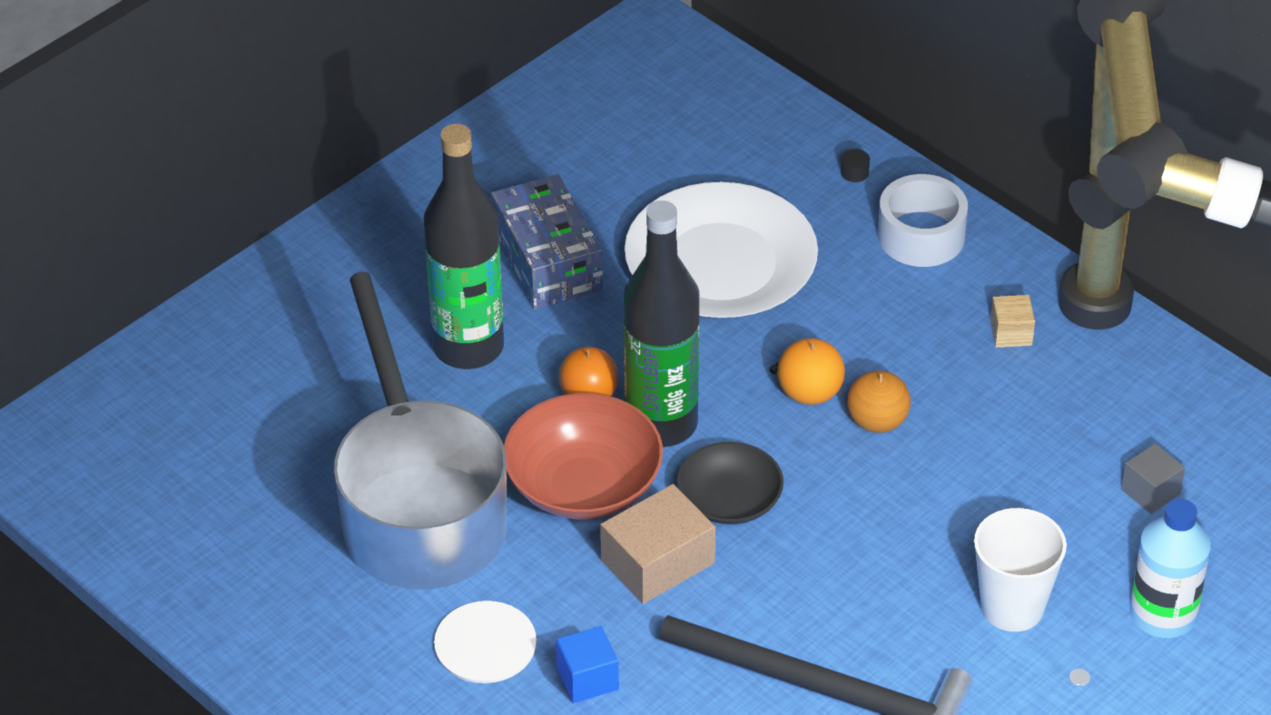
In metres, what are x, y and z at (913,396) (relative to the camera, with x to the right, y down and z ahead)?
(0.290, 0.040, 3.469)

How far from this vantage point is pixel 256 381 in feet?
11.442

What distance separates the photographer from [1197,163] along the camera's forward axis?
3153 mm

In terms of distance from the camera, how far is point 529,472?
338.0 centimetres

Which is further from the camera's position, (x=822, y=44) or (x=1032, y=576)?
(x=822, y=44)

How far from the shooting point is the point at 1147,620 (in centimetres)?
323.7

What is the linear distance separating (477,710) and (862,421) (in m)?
0.519

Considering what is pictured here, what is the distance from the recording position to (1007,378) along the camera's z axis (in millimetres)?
3485

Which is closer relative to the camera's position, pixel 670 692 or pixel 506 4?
pixel 670 692

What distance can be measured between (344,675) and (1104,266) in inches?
35.88

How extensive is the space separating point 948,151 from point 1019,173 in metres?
0.110

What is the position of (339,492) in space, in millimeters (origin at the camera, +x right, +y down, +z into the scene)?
(-290, 132, 3259)

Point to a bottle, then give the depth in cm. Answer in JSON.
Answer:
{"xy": [663, 332], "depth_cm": 329.8}

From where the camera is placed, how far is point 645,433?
3.385m

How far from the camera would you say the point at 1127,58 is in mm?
3210

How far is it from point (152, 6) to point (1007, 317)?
0.943m

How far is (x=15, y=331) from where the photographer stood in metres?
3.414

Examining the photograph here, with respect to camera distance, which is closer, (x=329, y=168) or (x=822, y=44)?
(x=329, y=168)
